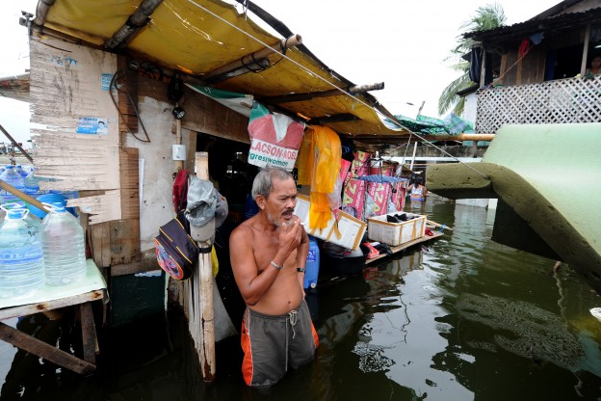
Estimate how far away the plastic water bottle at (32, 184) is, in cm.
378.9
